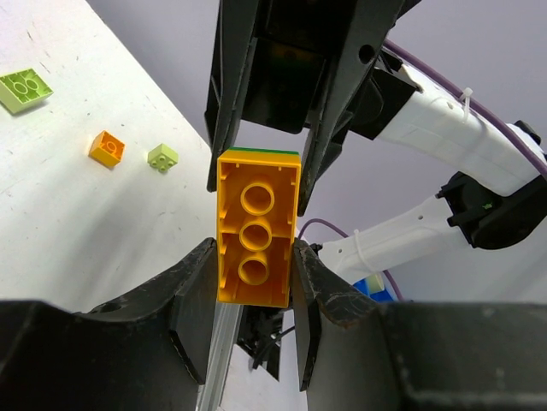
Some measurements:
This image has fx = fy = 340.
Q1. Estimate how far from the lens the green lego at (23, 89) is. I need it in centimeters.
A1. 35.1 centimeters

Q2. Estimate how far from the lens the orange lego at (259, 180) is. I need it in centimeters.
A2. 13.2 centimeters

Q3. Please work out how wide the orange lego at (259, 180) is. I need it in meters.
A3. 0.031 meters

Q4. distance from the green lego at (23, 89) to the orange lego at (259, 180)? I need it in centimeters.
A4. 35.5 centimeters

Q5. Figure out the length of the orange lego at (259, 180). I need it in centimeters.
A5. 6.6 centimeters

